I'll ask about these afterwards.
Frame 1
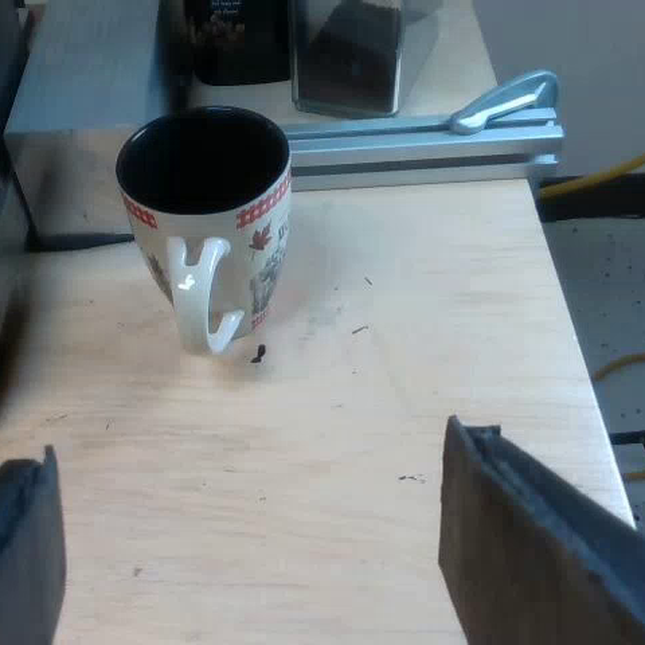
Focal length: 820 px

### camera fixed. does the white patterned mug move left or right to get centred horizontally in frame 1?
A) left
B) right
B) right

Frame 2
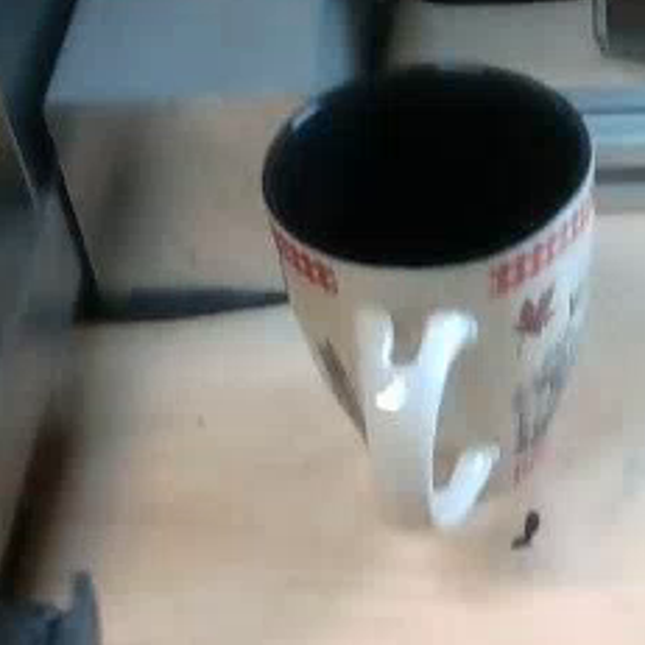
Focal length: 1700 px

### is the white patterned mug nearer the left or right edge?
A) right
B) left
A) right

